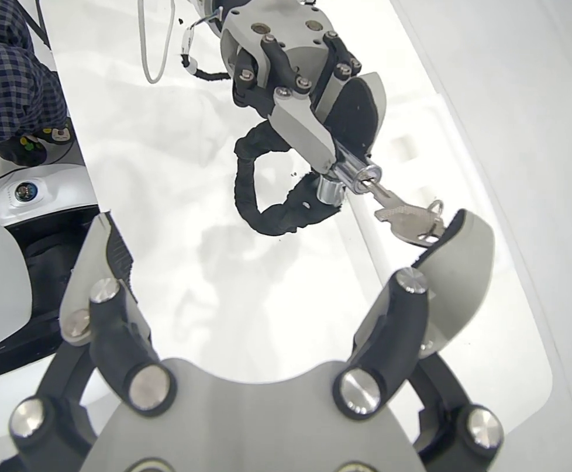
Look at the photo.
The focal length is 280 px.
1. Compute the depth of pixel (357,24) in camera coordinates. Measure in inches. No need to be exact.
Close to 18 in.
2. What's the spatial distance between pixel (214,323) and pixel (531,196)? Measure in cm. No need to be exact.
Roughly 146 cm in a straight line.
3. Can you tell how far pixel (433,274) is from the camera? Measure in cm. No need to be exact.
Its depth is about 9 cm.
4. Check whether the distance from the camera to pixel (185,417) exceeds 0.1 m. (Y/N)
N.
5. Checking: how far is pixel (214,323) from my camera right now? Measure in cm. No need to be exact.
Roughly 42 cm from the viewpoint.
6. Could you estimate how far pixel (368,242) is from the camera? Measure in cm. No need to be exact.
Looks like 45 cm.
